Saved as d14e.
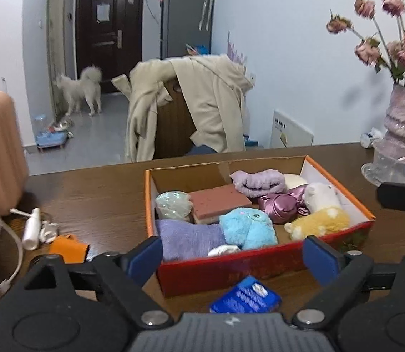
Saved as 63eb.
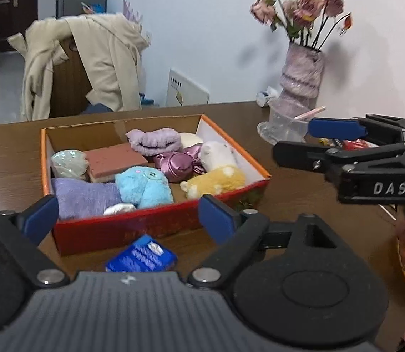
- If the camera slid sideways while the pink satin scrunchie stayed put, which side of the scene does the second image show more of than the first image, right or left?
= right
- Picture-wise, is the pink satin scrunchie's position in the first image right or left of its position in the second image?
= right
